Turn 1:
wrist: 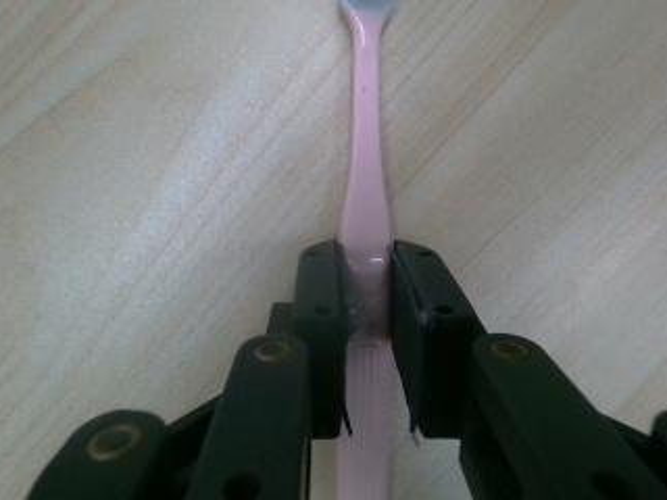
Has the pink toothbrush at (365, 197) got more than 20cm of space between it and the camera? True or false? false
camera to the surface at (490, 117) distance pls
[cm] 11.1cm
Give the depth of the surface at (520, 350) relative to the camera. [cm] 6.9cm
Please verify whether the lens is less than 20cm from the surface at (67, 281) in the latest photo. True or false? true
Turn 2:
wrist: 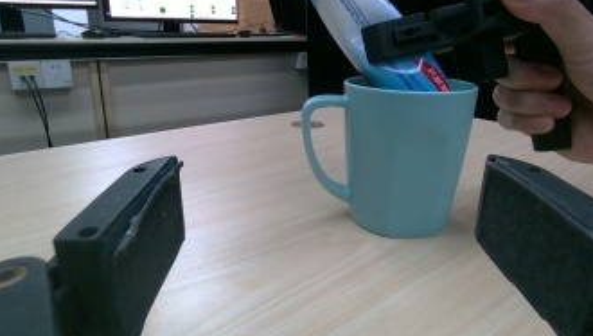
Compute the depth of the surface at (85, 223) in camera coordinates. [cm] 6.4cm
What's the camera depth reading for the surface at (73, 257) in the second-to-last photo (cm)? 10.5cm
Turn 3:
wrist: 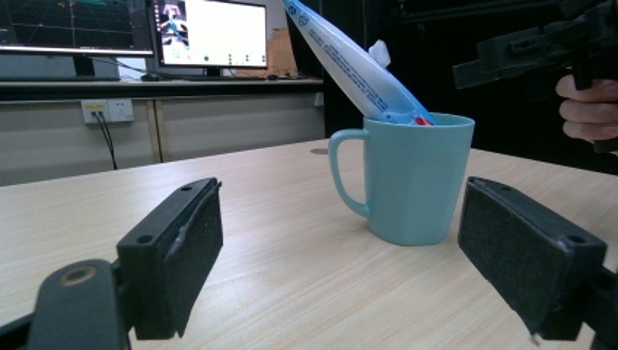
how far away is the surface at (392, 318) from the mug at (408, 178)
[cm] 10.4cm
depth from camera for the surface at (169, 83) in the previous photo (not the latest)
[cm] 149.1cm
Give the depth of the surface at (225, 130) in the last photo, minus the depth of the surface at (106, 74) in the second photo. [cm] 22.9cm
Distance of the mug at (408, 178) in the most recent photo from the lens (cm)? 24.4cm
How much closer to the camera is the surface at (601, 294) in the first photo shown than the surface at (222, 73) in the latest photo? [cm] 169.6cm
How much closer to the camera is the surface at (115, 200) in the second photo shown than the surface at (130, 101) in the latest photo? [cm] 117.5cm
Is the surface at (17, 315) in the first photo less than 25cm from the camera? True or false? true
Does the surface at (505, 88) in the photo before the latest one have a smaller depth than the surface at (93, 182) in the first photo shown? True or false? false
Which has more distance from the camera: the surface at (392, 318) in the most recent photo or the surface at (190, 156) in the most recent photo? the surface at (190, 156) in the most recent photo
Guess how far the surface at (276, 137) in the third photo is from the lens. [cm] 177.2cm
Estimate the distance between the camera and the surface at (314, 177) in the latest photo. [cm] 43.3cm
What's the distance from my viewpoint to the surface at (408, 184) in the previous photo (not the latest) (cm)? 25.1cm
